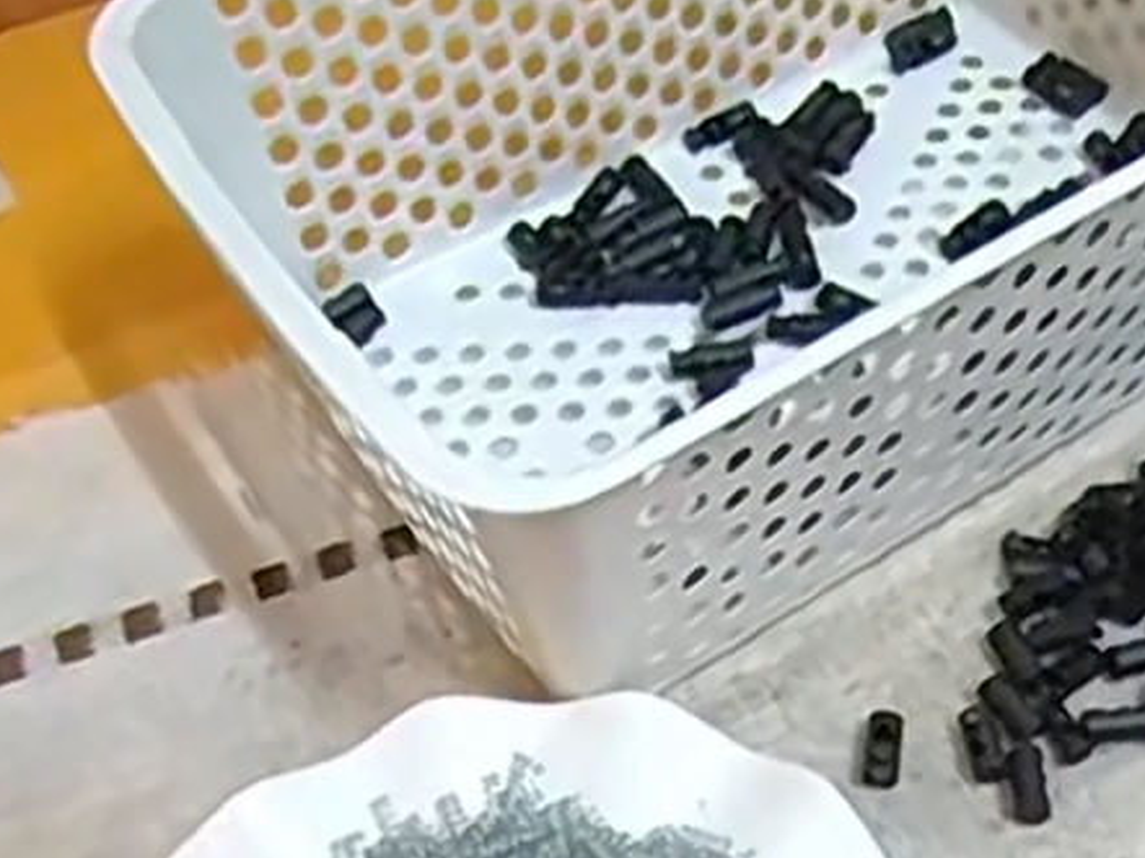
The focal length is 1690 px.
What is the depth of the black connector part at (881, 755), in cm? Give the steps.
Opposite edges: (885, 709), (876, 791)
Real size ≈ 2.1 cm
Apparent size = √((885 − 876)² + (791 − 709)²) = 82 px
Distance = focal length × real size ÷ apparent size = 1690 × 2.1 ÷ 82 = 43.3 cm
